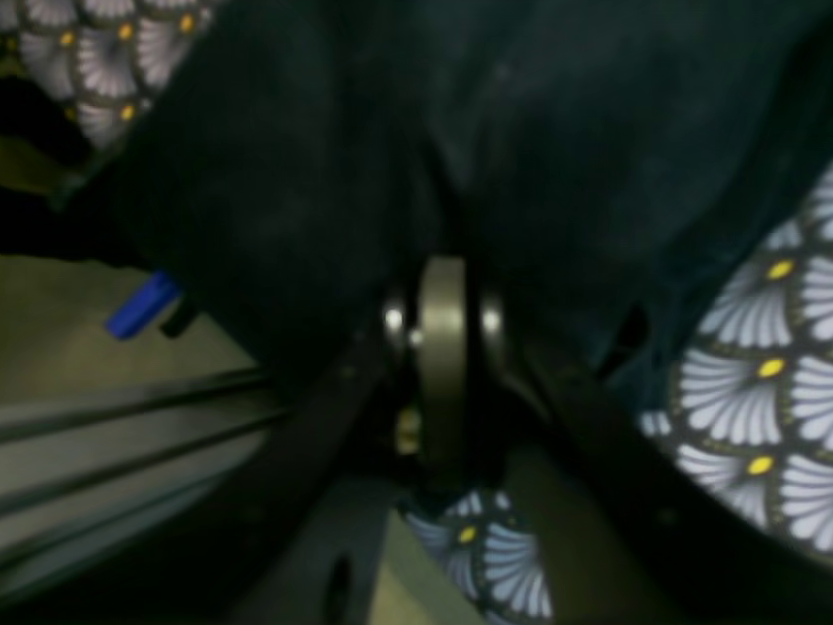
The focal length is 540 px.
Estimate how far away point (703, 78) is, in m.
0.138
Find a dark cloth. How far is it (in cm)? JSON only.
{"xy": [573, 129], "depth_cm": 14.5}
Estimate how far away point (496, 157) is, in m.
0.150
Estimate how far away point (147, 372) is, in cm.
107.6
